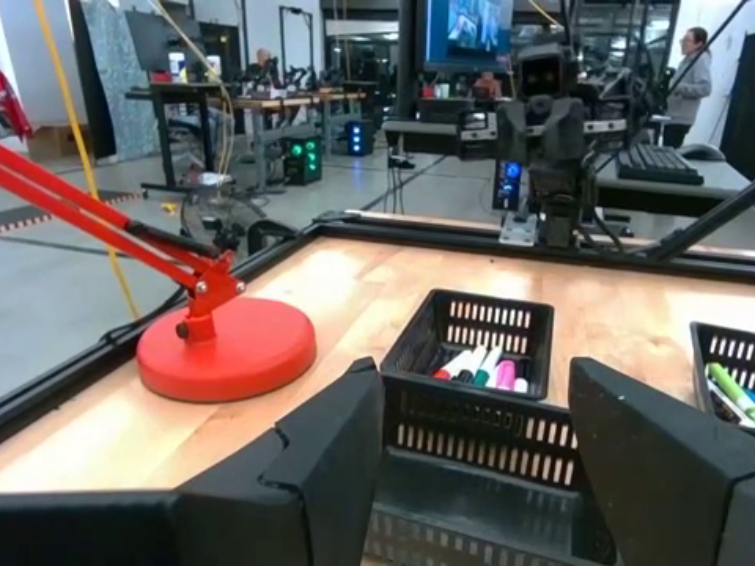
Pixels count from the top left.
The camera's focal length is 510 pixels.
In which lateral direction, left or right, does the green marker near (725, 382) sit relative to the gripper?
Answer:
right
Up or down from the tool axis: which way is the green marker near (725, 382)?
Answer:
down
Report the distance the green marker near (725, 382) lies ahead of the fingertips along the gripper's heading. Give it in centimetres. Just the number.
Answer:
25.0
